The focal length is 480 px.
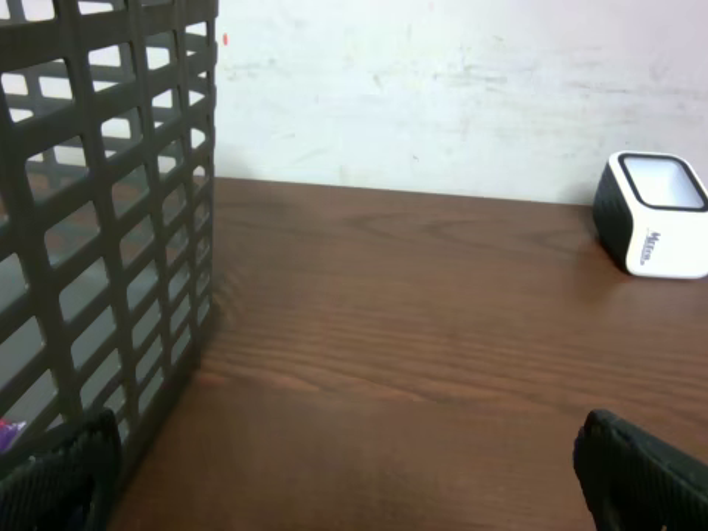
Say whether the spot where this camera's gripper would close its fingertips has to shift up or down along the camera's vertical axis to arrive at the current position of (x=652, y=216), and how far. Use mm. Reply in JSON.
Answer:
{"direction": "up", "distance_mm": 78}

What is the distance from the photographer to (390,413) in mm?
307

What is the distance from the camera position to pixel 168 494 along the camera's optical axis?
0.825 feet

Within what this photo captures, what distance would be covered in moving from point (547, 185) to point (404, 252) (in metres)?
0.234

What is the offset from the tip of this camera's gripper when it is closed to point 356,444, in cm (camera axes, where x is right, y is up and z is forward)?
(0.4, -7.3, 19.1)

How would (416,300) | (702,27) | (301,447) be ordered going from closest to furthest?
(301,447), (416,300), (702,27)

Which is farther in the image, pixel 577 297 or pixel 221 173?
pixel 221 173

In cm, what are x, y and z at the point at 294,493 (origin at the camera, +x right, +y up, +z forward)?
(-3.2, -12.3, 25.7)

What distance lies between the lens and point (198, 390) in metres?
0.313

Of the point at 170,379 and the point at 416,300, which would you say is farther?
the point at 416,300

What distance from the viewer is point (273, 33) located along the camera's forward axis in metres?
0.512

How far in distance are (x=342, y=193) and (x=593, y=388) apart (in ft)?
1.149

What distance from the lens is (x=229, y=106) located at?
0.555 meters

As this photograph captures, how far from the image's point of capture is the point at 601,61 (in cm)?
50.9

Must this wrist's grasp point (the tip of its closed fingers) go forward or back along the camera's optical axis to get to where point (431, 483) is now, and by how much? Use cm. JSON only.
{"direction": "forward", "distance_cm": 17.3}

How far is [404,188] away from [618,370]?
0.327 meters

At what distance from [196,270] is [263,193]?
0.288m

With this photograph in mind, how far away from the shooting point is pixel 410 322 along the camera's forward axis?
38.5 centimetres

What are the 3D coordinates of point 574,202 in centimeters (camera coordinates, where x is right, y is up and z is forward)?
(27.3, 7.8, 59.5)

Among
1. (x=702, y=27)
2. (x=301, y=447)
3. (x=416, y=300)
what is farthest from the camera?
(x=702, y=27)

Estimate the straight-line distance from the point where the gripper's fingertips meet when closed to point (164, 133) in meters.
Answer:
0.166

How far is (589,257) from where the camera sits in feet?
1.599

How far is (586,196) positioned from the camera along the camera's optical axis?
23.28 inches

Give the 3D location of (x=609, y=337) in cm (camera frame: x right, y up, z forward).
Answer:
(20.4, -5.7, 38.3)

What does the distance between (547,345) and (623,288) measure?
0.130 meters

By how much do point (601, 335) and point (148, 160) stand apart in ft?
1.161

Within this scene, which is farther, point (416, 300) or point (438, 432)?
point (416, 300)
